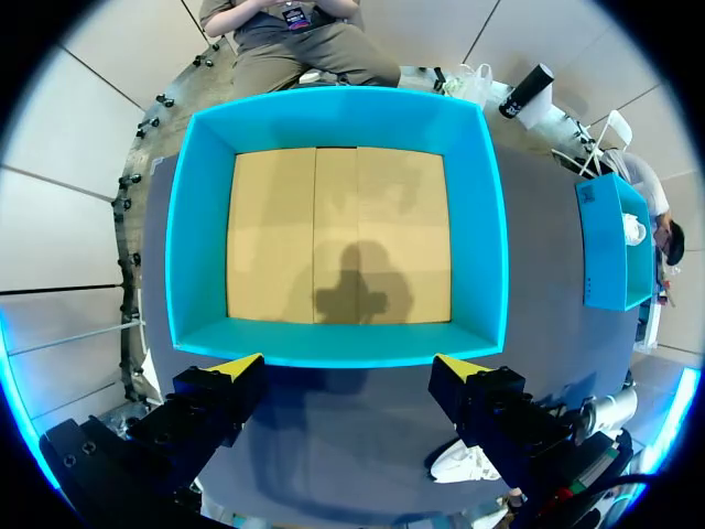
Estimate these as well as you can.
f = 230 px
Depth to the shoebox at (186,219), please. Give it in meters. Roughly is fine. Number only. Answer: 0.23
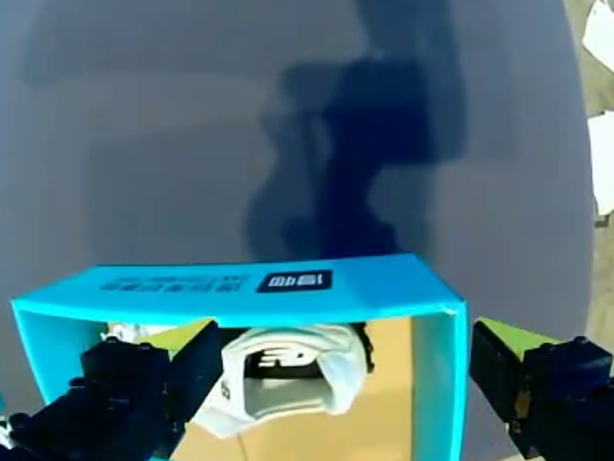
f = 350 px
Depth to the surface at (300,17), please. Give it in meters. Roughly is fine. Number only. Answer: 0.31
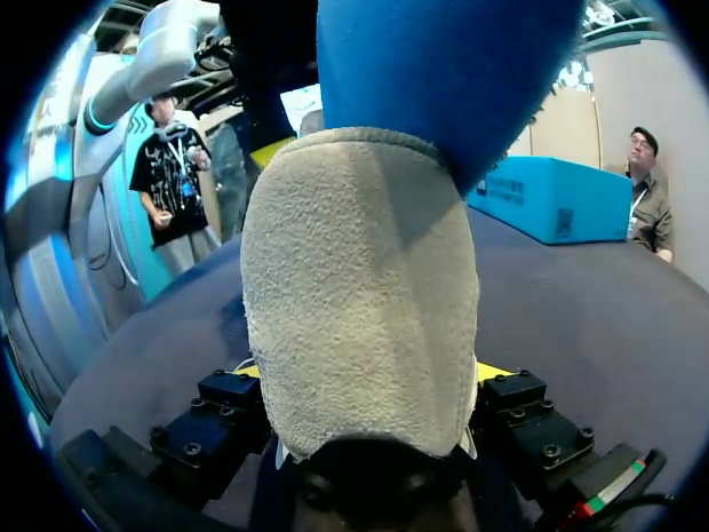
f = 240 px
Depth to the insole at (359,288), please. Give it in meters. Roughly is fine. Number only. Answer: 0.05
